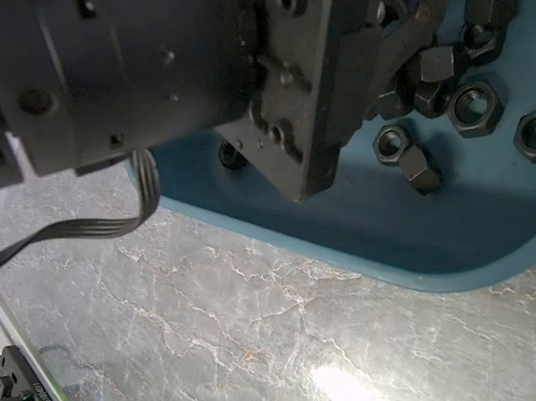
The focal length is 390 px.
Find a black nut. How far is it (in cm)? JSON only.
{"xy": [477, 106], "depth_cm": 18.1}
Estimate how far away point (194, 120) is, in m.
0.10
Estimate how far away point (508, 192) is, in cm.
17.2
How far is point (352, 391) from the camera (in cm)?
20.9
